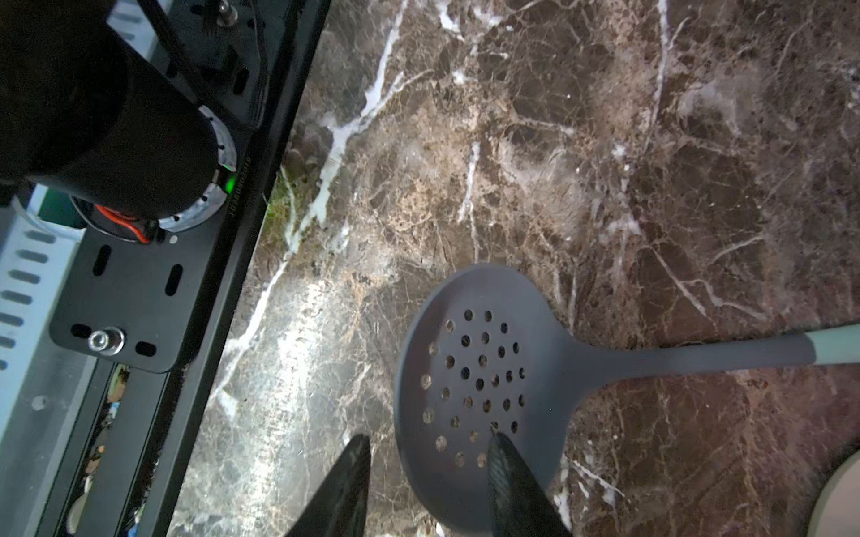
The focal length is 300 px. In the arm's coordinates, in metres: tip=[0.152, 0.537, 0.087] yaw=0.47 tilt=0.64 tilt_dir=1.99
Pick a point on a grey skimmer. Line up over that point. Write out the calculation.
Grey skimmer: pixel (479, 381)
Where the gripper would land: (425, 425)
Offset right in the image ≈ 0.026 m
Offset up in the image ≈ 0.013 m
Image right, in the arm's axes = (cos(yaw), sin(yaw)) = (cos(0.47), sin(0.47)) = (0.892, 0.453)
Image up, in the arm's axes = (-sin(yaw), cos(yaw)) = (-0.453, 0.892)
Move = offset right · image right + offset up · image up = 0.026 · (0.892, 0.453) + 0.013 · (-0.453, 0.892) = (0.017, 0.023) m
Goal = tip + move = (0.152, 0.537) + (0.017, 0.023) = (0.169, 0.560) m
Distance to move = √(0.017² + 0.023²) = 0.029 m
Lined up to begin with (within 0.02 m)? 0.029 ≥ 0.02, so no
